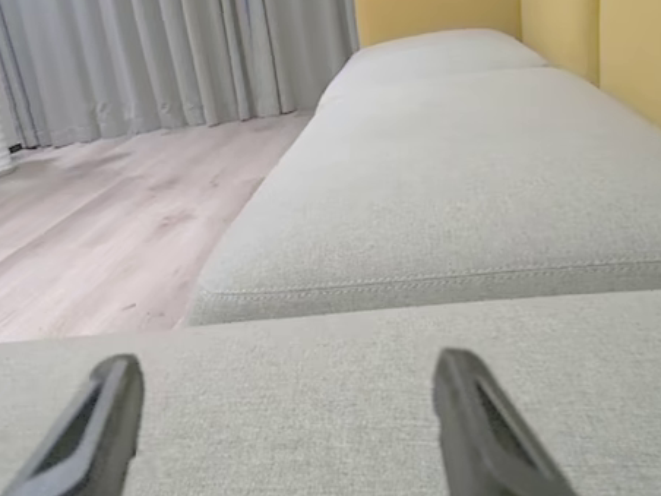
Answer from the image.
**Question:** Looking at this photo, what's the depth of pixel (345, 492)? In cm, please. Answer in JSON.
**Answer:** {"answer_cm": 29.1}

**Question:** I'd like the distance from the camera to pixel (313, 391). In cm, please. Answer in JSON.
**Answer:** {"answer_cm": 37.4}

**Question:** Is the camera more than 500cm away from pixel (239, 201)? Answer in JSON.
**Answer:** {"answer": false}

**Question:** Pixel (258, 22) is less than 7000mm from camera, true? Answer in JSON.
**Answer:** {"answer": true}

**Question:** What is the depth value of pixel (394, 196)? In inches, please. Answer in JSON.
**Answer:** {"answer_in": 30.4}

